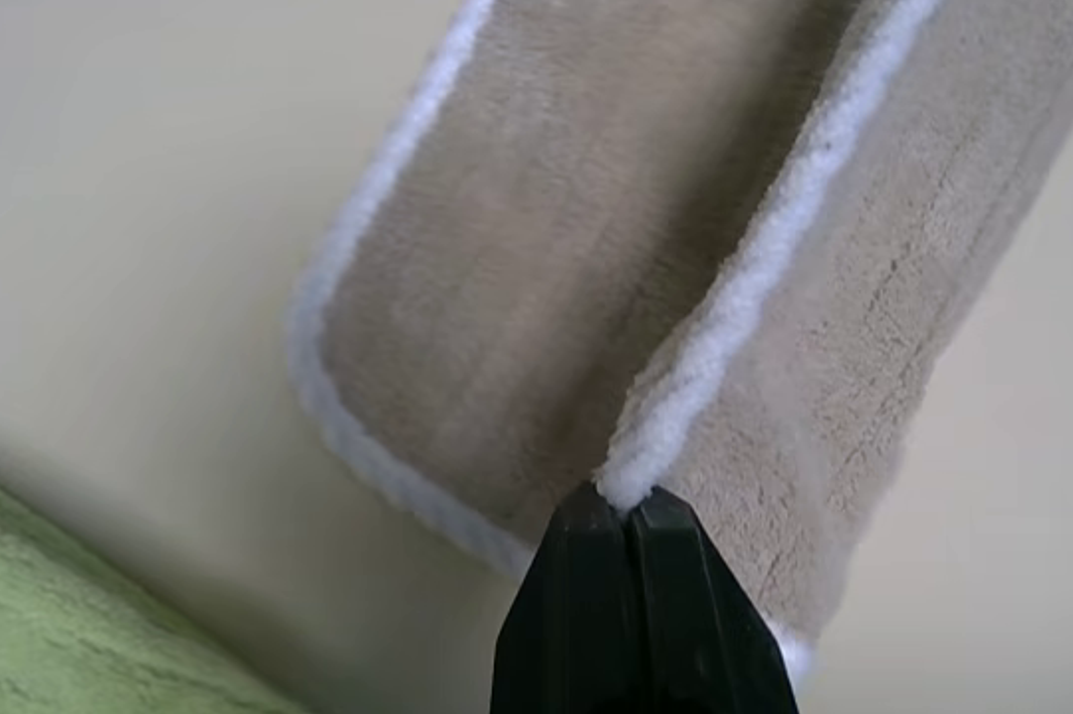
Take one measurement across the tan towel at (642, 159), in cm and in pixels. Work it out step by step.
Actual span ≈ 14.8 cm
Edge pixels: (436, 56), (961, 319)
Span in the image = √((961 - 436)² + (319 - 56)²) = 587 px
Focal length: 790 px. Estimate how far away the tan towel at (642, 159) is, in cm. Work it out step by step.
Distance from the camera = focal length × actual span / span in the image = 790 × 14.8 / 587 = 19.9 cm
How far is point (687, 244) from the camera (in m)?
0.191
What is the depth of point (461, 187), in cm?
19.7
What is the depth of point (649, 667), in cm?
7.8
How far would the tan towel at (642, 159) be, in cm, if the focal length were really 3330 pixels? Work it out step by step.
Distance from the camera = focal length × actual span / span in the image = 3330 × 14.8 / 587 = 84.0 cm
